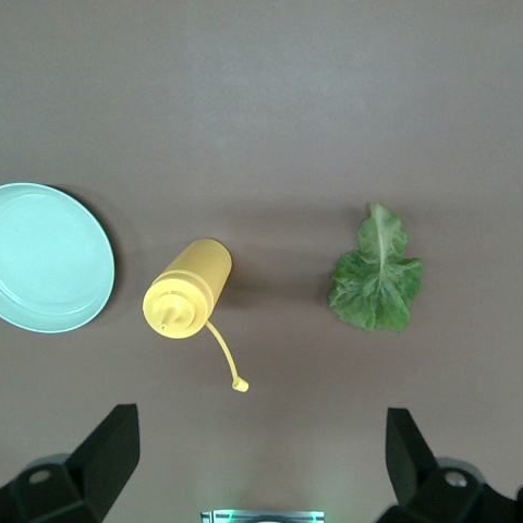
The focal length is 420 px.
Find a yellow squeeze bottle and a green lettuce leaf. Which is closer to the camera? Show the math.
Yellow squeeze bottle: pixel (181, 299), depth: about 38.6 cm
Green lettuce leaf: pixel (373, 293), depth: about 54.3 cm
Comparison: 38.6 < 54.3
Closer to the camera: yellow squeeze bottle
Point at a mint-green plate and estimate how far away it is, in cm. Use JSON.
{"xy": [36, 253], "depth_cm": 55.0}
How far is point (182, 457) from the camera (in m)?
0.645
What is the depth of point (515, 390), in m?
0.596
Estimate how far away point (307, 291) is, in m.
0.563
